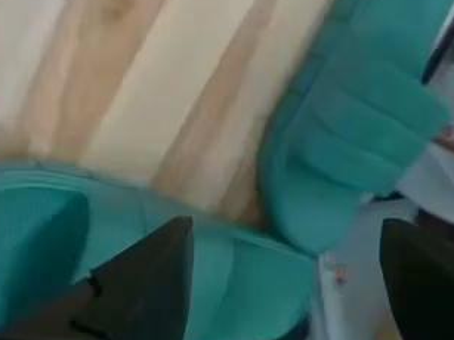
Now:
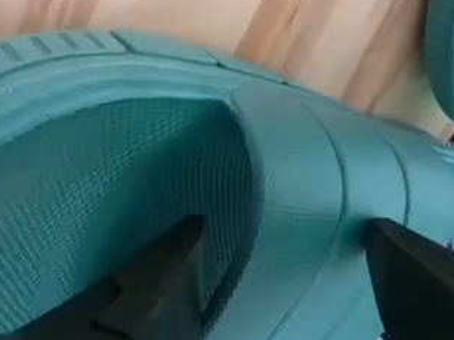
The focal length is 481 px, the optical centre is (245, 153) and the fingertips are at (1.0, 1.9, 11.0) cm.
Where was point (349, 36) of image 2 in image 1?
[215, 181]
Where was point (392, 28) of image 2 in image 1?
[243, 181]
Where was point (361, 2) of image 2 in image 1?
[217, 168]
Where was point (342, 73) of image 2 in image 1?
[215, 197]
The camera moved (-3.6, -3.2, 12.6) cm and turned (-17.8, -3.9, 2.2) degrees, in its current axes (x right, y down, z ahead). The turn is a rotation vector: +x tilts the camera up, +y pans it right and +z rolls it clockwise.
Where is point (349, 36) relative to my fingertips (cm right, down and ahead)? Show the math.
Match in image 1: (215, 181)
Lens distortion: small
With the camera's turn undone = (215, 181) rotated by (17.8, 3.9, -2.2) degrees = (246, 30)
Shift in x = 246 - 349 = -103 px
Pixels from centre = 246 - 245 = 1 px
Depth = (focal length * move right - pixels from centre * move ahead) / shift = (481 * (-3.6) - 1 * 12.6) / (-103) = (-1731.6 - 12.6) / (-103) = -1744.2 / (-103) = 16.9 cm
Right of the camera = (x - centre x) * depth / focal length = (349 - 245) * 16.9 / 481 = 3.7 cm
Down from the camera = (y - centre y) * depth / focal length = (36 - 153) * 16.9 / 481 = -4.1 cm
Offset = (right, down, depth) - fingertips = (3.7, -4.1, 16.9) - (1.0, 1.9, 11.0) = (2.7, -6.0, 5.9) cm
Is that point where the fingertips would close? no
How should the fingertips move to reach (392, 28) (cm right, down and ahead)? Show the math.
Match in image 1: (243, 181)
Lens distortion: small
With the camera's turn undone = (243, 181) rotated by (17.8, 3.9, -2.2) degrees = (275, 28)
Shift in x = 275 - 392 = -117 px
Pixels from centre = 275 - 245 = 30 px
Depth = (focal length * move right - pixels from centre * move ahead) / shift = (481 * (-3.6) - 30 * 12.6) / (-117) = (-1731.6 - 378) / (-117) = -2109.6 / (-117) = 18.0 cm
Right of the camera = (x - centre x) * depth / focal length = (392 - 245) * 18.0 / 481 = 5.5 cm
Down from the camera = (y - centre y) * depth / focal length = (28 - 153) * 18.0 / 481 = -4.7 cm
Offset = (right, down, depth) - fingertips = (5.5, -4.7, 18.0) - (1.0, 1.9, 11.0) = (4.5, -6.6, 7.0) cm
Is that point where the fingertips would close? no
